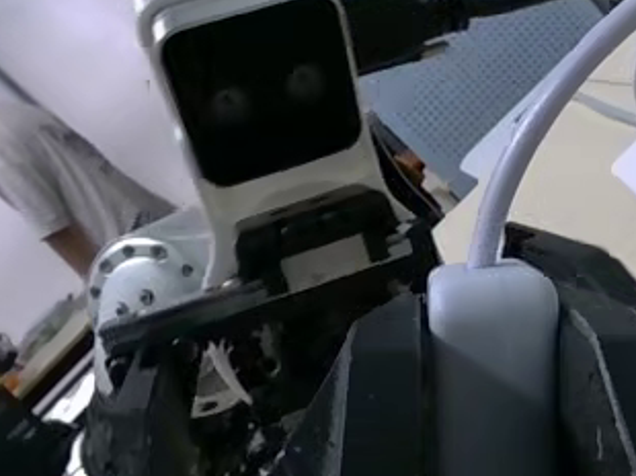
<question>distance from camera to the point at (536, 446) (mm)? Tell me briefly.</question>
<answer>Roughly 81 mm.</answer>
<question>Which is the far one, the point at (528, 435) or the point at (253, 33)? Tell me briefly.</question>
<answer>The point at (253, 33), I'd say.</answer>
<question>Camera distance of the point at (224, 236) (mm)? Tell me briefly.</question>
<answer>Somewhere near 197 mm.</answer>
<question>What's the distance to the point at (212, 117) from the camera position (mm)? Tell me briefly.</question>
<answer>Depth: 181 mm.</answer>
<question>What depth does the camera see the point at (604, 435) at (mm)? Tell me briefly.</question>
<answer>That's 68 mm.</answer>
